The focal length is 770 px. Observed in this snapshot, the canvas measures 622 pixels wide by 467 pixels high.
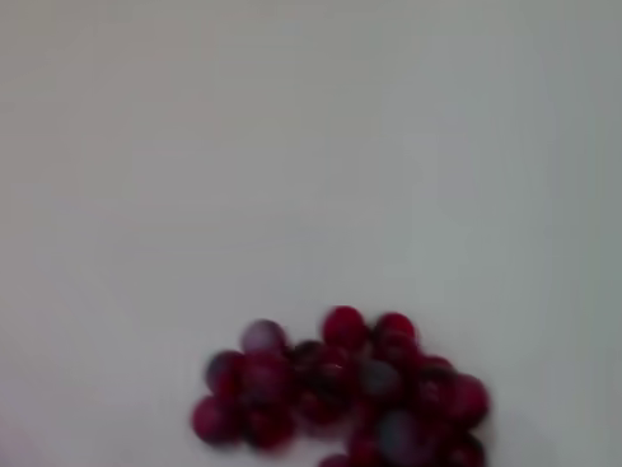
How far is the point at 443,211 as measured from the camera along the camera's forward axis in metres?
0.342

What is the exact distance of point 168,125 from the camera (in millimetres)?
406

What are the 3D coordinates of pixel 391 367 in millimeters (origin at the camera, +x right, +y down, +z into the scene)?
(27, 46, 263)

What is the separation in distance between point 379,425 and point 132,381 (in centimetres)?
11.1

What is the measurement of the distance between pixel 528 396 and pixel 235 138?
194 mm

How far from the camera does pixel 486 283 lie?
31.4 centimetres

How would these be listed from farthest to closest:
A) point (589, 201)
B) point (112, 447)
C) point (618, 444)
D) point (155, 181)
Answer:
point (155, 181), point (589, 201), point (112, 447), point (618, 444)

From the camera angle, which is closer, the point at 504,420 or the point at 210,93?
the point at 504,420

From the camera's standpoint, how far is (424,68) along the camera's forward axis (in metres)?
0.405

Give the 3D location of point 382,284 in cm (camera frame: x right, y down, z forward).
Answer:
(3.0, 2.1, 32.2)

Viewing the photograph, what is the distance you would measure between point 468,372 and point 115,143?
0.221 meters

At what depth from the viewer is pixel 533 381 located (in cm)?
28.4

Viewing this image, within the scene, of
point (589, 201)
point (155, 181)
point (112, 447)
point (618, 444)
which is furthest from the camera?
point (155, 181)

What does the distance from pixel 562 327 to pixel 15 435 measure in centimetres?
21.7

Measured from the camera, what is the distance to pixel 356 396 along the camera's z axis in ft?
0.876

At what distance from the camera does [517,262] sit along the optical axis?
0.319 m

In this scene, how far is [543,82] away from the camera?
385 mm

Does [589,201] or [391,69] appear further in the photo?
[391,69]

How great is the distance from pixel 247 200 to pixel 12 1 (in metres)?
0.244

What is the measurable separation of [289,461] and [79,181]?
0.190 m

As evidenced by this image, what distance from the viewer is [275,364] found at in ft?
0.893

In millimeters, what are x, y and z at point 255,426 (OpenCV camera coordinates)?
(-20, 69, 274)

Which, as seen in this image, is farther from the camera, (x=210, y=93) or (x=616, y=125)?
(x=210, y=93)
